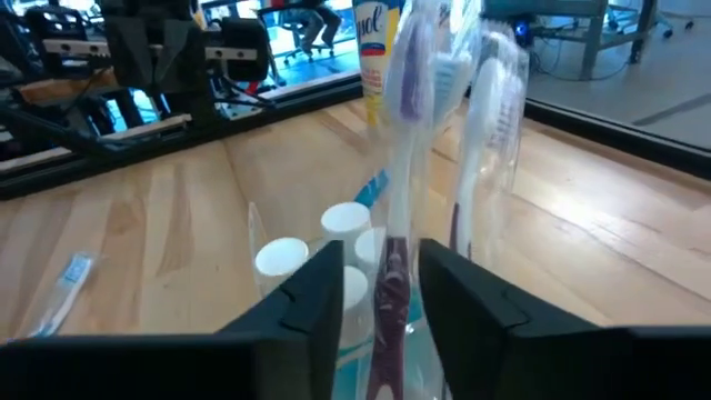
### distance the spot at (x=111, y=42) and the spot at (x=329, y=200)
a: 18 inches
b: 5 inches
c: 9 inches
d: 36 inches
c

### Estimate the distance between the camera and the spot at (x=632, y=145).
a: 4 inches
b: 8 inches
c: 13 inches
c

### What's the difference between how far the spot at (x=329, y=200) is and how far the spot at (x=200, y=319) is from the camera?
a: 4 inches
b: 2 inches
a

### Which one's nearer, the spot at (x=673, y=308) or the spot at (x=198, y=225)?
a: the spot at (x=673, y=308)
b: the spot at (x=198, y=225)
a

